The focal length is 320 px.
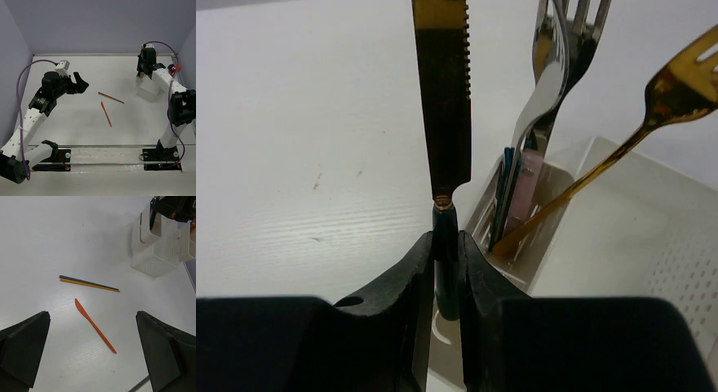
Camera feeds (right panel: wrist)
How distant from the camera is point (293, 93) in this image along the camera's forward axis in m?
0.315

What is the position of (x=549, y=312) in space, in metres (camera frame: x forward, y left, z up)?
(0.033, -0.009, -0.012)

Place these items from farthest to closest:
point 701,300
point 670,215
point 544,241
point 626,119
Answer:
point 626,119 → point 670,215 → point 701,300 → point 544,241

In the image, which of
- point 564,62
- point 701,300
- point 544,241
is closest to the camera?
point 564,62

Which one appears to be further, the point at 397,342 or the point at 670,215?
the point at 670,215

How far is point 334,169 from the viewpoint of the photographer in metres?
0.308

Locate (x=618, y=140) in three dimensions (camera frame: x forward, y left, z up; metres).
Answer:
(0.302, -0.150, 0.054)

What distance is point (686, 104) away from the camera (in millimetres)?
108

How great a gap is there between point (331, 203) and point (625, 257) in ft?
0.904

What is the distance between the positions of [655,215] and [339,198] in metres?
0.291

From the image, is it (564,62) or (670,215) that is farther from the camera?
(670,215)

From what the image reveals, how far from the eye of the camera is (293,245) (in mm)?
304

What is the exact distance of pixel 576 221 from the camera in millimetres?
293

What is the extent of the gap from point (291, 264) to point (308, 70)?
7.45 inches

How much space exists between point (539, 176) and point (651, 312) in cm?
14.1

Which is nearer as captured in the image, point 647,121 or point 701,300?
point 647,121

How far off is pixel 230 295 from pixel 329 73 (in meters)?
0.233

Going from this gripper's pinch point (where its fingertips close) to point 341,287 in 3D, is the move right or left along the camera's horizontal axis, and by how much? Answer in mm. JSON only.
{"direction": "left", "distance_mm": 104}

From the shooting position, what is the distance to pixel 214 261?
305 mm

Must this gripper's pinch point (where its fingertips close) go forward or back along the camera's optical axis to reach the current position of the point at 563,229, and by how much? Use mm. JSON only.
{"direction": "forward", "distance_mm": 144}

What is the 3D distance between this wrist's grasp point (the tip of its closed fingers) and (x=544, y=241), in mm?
57

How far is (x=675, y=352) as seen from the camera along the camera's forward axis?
30 mm

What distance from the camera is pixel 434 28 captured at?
0.302 feet

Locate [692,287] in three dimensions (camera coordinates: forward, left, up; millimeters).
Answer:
(222, -163, -62)

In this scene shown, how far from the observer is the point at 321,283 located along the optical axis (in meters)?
0.301

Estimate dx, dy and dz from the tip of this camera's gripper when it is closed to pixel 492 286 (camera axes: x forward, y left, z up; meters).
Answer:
(-0.064, -0.014, -0.004)

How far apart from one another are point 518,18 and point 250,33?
26.9 centimetres
